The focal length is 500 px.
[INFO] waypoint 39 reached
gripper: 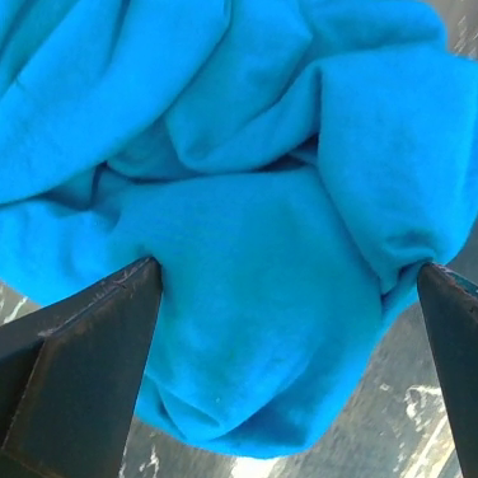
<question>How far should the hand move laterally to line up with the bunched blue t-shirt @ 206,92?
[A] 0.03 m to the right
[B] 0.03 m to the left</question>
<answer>B</answer>
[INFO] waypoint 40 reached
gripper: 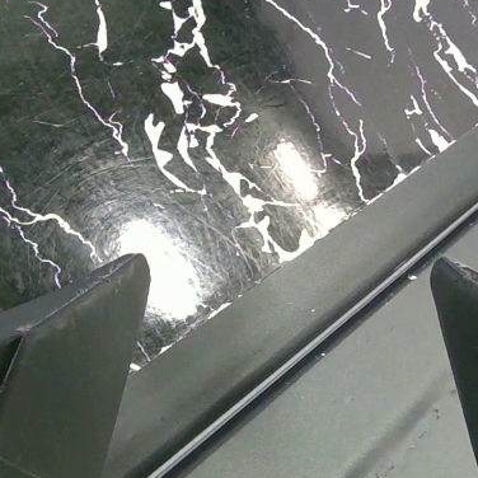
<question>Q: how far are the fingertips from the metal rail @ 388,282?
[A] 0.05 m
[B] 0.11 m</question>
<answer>B</answer>
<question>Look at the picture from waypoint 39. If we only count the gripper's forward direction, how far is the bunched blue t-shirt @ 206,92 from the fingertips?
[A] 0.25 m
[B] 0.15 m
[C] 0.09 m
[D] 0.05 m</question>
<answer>D</answer>
